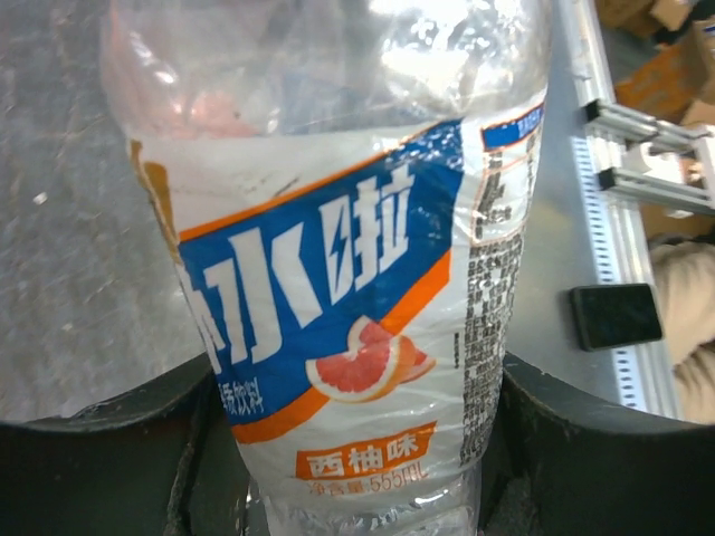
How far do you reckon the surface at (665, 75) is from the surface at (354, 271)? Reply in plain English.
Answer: It's about 103.9 in.
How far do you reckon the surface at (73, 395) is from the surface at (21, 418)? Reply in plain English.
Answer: It's about 1.2 in.
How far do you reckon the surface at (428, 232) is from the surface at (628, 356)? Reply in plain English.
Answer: It's about 24.5 in.
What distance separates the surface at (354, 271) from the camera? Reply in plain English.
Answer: Its depth is about 2.5 in.
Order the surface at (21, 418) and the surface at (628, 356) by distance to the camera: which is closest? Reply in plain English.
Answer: It looks like the surface at (21, 418) is nearer.
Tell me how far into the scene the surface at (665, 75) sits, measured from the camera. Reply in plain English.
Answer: It's roughly 81.5 in from the lens.
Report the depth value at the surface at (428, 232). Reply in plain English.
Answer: Estimated at 2.5 in.
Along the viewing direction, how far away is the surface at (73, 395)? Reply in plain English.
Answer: It's roughly 11.8 in from the lens.
